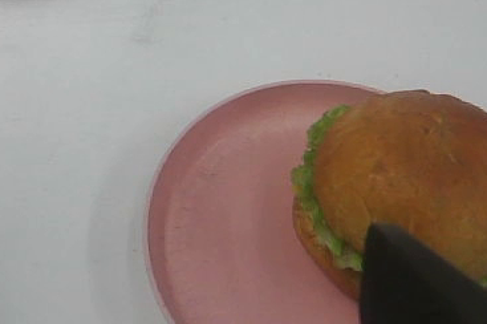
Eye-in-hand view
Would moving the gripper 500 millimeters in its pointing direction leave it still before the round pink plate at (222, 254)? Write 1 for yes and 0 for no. 0
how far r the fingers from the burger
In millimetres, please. roughly 211 millimeters
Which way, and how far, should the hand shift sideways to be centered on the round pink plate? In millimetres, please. 31 millimeters to the right
